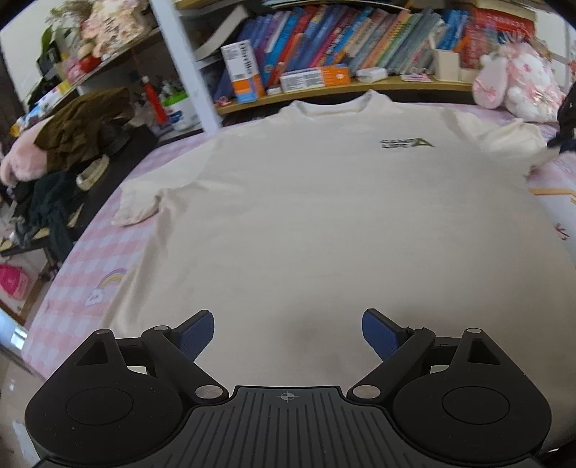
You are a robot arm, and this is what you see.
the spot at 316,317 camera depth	20.5 cm
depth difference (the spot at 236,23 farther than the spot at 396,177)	12.4 cm
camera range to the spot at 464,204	24.3 cm
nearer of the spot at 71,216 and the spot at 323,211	The spot at 323,211
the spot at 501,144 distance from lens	30.8 cm
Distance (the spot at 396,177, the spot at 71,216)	64.4 cm
